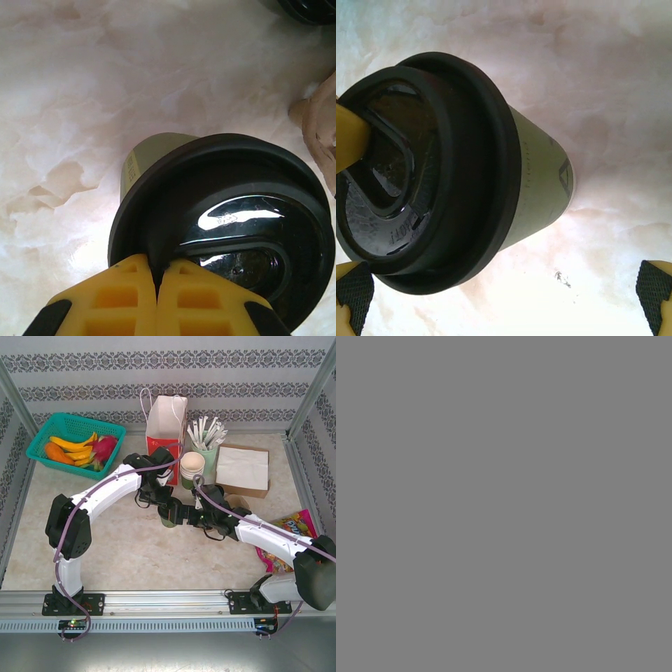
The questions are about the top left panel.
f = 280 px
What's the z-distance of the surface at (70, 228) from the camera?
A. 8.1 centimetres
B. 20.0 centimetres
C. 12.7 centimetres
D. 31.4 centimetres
B
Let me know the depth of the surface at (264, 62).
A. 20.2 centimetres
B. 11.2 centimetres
A
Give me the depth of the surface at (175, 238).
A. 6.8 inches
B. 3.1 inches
B
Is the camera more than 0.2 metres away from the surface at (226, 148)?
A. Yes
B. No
B
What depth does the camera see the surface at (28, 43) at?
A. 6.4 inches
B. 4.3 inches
A
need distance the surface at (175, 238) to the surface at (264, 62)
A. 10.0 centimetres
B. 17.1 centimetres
B
